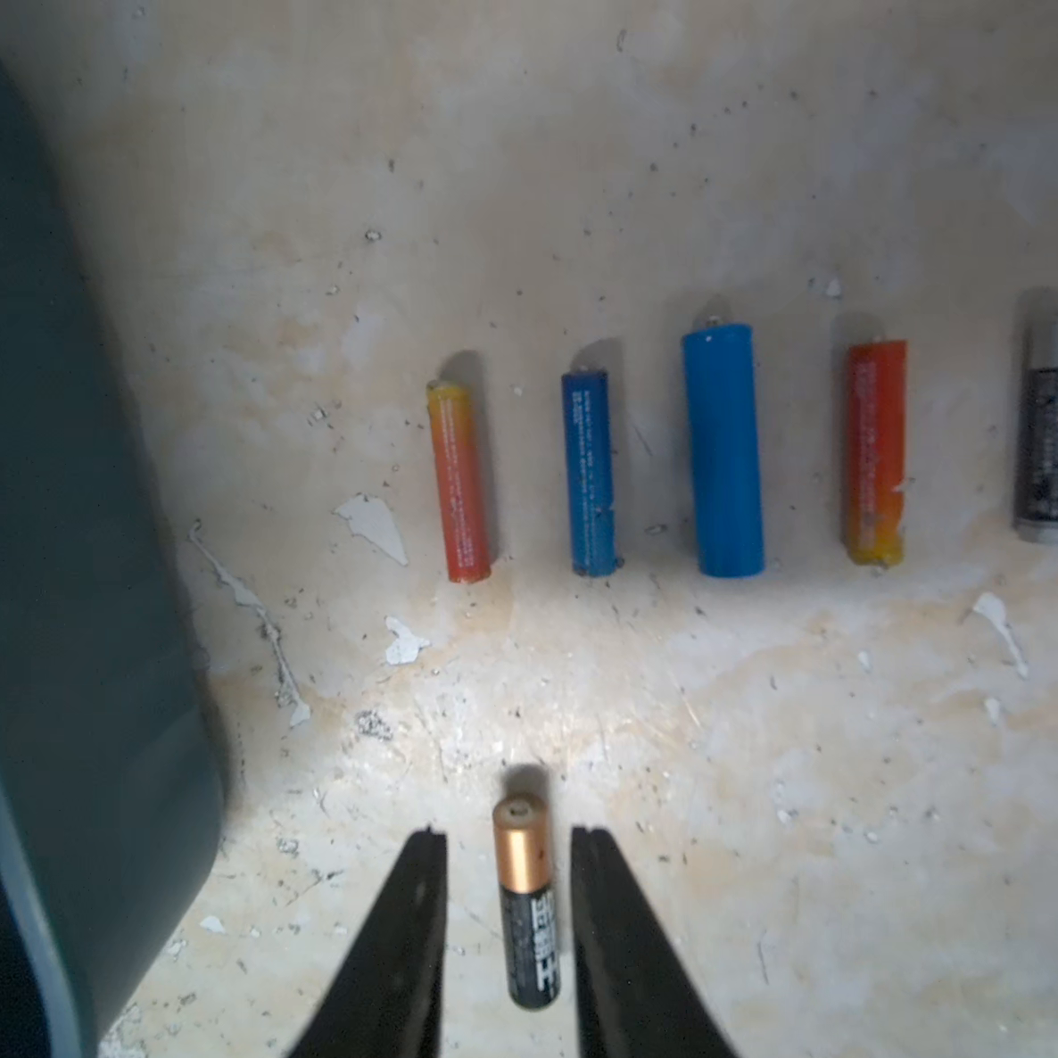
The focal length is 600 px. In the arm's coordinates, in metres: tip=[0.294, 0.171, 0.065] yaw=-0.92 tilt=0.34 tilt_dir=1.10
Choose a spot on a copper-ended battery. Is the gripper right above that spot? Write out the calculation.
Copper-ended battery: pixel (527, 914)
Spot straight below the gripper: (517, 705)
Error right in the image ≈ 0.004 m
Error up in the image ≈ -0.044 m
Image right, in the arm's axes = (cos(yaw), sin(yaw)) = (cos(-0.92), sin(-0.92)) = (0.606, -0.796)
Image up, in the arm's axes = (-sin(yaw), cos(yaw)) = (0.796, 0.606)
Move = error right * image right + error up * image up = 0.004 * (0.606, -0.796) + (-0.044) * (0.796, 0.606) = (-0.033, -0.030) m
Target = tip + move = (0.294, 0.171) + (-0.033, -0.030) = (0.261, 0.141) m
Length of the move = sqrt((-0.033)^2 + (-0.030)^2) = 0.045 m
Lined up (within 0.02 m)? 0.045 >= 0.02, so no
